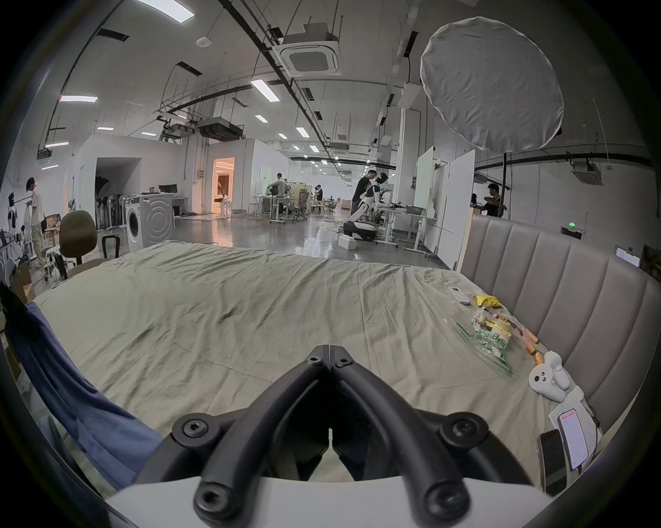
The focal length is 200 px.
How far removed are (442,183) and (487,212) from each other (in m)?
1.14

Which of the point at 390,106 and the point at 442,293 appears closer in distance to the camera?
the point at 442,293

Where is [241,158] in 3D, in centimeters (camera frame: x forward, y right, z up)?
(612.6, -332.2, 396.0)

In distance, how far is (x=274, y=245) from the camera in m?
3.31

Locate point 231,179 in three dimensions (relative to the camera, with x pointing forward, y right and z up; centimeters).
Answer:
(655.2, -388.0, 331.1)

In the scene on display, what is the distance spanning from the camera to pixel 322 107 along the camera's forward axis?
5.81 meters

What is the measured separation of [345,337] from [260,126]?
27.710 ft

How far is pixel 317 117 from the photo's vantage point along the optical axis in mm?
6370

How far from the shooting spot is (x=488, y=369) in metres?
0.32

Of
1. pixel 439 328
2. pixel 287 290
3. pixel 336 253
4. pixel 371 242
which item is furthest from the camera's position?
pixel 371 242

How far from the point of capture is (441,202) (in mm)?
3126

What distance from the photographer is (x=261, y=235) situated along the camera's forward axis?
3.88m

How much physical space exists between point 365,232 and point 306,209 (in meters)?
3.18

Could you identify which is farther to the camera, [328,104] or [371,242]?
[328,104]

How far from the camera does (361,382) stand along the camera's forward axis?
0.07 m

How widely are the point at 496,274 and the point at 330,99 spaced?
7659 mm

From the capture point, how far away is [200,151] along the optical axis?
5512 millimetres

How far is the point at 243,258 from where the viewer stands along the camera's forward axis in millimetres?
885

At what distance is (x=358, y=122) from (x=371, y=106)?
1071 mm

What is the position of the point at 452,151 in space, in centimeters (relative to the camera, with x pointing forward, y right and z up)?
(530.5, 432.5, 402.7)

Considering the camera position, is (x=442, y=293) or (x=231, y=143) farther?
(x=231, y=143)

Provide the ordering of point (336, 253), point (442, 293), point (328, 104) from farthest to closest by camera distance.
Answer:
point (328, 104) > point (336, 253) > point (442, 293)

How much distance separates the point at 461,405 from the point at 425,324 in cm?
27.1
